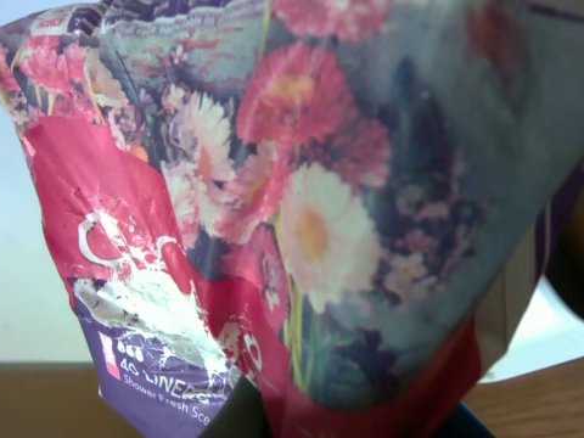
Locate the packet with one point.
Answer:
(305, 208)

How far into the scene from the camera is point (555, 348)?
183mm

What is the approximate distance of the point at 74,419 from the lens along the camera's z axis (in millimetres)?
704

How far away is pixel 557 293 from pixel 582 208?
55 millimetres

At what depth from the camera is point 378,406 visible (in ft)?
0.195

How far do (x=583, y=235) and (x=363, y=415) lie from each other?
209 millimetres

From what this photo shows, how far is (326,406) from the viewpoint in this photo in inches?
2.35

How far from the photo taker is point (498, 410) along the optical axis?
0.740 feet

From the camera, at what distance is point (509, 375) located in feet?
0.717

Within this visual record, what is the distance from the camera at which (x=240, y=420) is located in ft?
0.194

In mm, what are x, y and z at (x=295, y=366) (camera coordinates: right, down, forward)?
(1, 24, 64)

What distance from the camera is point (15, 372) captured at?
696mm

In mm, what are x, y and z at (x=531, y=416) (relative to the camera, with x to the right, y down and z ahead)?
(134, 111, 208)
